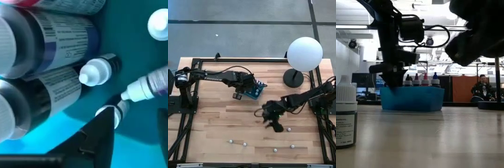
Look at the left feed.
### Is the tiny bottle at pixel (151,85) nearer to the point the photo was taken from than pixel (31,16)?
No.

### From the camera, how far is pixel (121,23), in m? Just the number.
0.143

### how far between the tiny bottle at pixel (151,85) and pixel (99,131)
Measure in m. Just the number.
0.070

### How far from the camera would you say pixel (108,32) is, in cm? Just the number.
14.9

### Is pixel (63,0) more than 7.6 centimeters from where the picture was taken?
Yes.

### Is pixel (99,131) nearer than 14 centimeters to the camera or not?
Yes.

